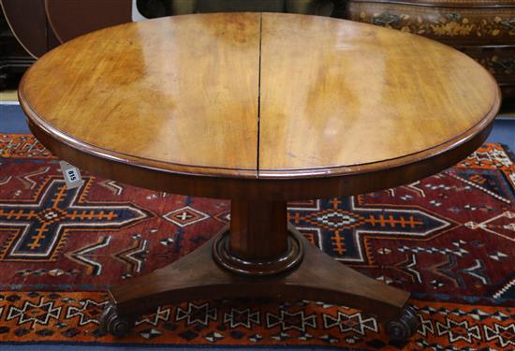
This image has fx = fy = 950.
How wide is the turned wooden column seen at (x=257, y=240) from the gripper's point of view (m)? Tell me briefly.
Somewhere near 0.24 m.

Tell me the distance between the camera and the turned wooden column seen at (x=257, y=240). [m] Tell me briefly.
Depth: 2.60 m.

